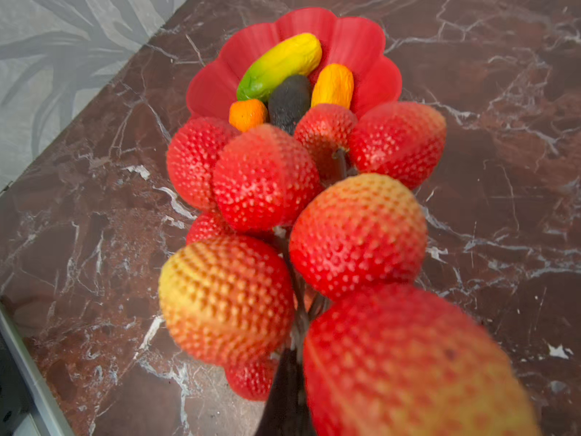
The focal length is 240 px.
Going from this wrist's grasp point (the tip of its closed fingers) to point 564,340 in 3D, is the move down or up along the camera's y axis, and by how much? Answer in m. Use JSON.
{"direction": "down", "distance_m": 0.038}

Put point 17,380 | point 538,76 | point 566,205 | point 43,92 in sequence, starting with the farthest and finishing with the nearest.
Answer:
1. point 43,92
2. point 17,380
3. point 538,76
4. point 566,205

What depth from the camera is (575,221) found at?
20.7 cm

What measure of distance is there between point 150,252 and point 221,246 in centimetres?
27.7

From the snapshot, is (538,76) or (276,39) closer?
(538,76)

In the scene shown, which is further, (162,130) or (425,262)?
(162,130)

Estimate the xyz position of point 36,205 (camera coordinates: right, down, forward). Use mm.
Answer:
(-392, -19, 396)

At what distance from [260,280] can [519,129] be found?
0.321m

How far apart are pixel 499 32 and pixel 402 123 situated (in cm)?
35.2

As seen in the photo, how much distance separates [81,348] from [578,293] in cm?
48.5

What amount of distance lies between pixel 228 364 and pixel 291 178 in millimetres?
57

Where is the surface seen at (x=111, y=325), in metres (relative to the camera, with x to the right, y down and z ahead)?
(-0.202, 0.115, 0.286)

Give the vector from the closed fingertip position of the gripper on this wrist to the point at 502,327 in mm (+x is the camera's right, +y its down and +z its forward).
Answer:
(172, 33, 101)

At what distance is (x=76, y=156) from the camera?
41.6 centimetres

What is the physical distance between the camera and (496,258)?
0.212 meters

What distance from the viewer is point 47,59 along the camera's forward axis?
1.520 feet

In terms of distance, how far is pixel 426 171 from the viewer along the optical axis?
0.096m

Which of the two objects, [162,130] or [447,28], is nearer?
[447,28]

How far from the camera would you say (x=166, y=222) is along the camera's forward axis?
320mm

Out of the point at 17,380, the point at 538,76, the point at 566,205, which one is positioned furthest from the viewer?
the point at 17,380

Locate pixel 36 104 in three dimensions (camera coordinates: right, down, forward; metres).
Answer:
(-0.472, -0.198, 0.477)

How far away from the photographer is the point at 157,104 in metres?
0.411

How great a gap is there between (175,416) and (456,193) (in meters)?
0.339

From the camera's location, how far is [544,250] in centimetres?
20.5

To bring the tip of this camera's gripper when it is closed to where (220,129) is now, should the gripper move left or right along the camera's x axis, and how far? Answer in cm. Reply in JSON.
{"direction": "left", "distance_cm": 3.1}

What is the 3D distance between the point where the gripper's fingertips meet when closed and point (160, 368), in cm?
22.9

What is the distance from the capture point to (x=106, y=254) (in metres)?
0.325
